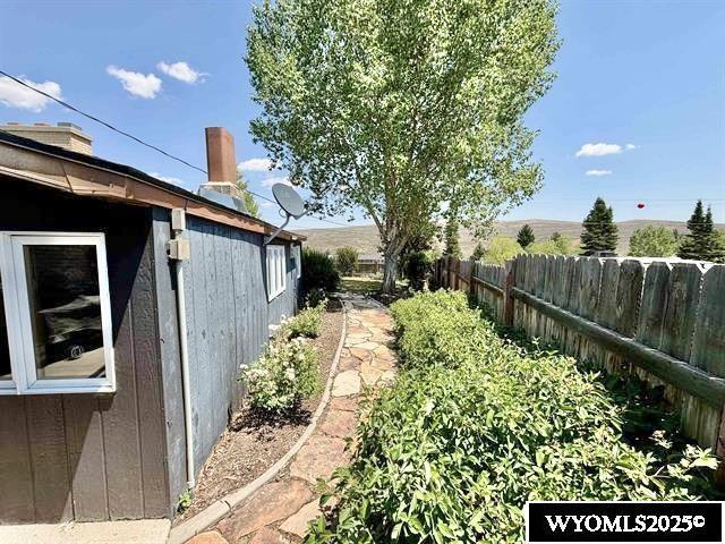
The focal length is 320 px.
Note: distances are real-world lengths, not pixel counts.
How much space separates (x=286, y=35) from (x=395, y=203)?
7.35 metres

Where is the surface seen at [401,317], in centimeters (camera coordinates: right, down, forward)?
(87, 102, 715)

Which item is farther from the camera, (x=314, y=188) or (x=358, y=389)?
(x=314, y=188)

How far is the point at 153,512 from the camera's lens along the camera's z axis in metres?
2.57

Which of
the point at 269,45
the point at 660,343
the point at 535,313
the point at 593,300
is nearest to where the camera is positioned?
the point at 660,343

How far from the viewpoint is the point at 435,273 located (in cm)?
1586

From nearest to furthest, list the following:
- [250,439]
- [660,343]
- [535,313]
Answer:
1. [660,343]
2. [250,439]
3. [535,313]

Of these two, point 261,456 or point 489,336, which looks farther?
point 489,336

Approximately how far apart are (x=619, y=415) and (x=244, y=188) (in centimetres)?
2559

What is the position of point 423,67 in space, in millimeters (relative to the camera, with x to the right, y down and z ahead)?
(1830, -6174, 9734)

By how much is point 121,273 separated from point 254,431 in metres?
2.37

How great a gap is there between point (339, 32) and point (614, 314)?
11.0 metres

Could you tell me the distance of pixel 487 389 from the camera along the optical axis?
2.17 meters

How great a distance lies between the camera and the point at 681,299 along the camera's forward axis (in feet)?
6.51

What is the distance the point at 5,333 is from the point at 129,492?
1.53 metres

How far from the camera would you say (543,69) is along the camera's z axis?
13.6 metres

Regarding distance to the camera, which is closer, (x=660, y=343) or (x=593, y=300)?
(x=660, y=343)

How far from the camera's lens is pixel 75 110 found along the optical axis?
5977 millimetres

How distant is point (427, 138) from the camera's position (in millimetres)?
10852

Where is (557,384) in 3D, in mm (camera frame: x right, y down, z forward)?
(1368, 789, 2258)

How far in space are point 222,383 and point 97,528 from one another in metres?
1.46

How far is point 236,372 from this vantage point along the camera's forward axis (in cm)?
419

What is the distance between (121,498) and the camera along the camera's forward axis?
2.56 metres
